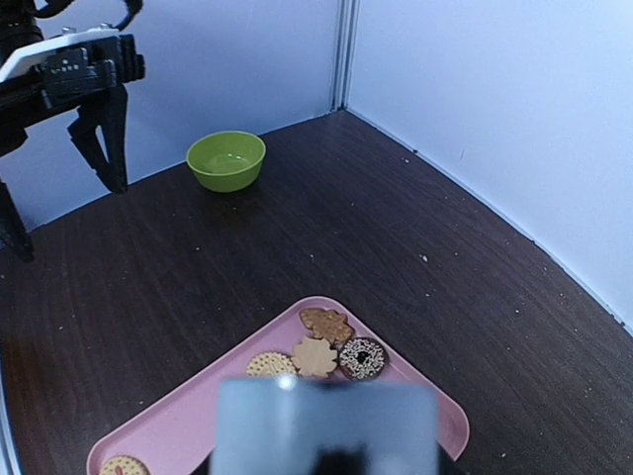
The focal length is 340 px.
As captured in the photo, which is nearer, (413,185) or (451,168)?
(413,185)

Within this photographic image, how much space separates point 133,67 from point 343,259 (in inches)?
12.43

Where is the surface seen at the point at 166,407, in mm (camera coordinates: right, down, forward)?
(-143, 159, 259)

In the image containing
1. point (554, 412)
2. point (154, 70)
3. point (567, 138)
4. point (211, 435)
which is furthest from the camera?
point (154, 70)

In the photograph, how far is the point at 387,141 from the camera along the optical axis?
599 mm

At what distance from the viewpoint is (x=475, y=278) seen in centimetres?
39.4

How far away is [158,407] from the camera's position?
0.254 metres

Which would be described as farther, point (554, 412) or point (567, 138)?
point (567, 138)

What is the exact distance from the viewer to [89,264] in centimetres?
36.0

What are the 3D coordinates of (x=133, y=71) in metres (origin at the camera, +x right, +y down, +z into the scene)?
(-0.089, -0.077, 0.128)

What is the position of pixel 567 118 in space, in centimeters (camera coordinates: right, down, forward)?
(33.3, -15.8, 35.1)

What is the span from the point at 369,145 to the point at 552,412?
1.639 feet

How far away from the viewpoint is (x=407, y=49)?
0.516m

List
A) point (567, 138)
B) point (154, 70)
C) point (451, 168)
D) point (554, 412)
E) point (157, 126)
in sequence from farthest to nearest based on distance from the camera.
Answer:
point (451, 168) > point (157, 126) > point (154, 70) > point (567, 138) > point (554, 412)

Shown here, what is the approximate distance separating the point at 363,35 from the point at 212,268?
52.1 cm

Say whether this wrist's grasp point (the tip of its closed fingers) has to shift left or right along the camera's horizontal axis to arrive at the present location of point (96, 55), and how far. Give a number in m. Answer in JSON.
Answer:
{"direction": "left", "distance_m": 0.099}

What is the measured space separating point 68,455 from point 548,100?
0.697 m

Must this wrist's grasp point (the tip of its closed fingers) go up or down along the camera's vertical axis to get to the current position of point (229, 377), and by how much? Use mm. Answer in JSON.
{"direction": "down", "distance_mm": 79}

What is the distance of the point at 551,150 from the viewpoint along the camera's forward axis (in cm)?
38.9

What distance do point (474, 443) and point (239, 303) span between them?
282mm

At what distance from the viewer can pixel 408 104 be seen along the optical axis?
57.3 centimetres

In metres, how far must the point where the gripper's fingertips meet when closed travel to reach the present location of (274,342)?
0.236

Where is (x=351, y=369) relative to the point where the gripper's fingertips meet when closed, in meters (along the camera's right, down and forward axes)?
(0.026, 0.068, 0.197)

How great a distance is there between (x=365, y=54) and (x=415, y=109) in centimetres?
15.7

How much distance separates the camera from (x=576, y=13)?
272mm

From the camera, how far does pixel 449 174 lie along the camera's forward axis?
56.8cm
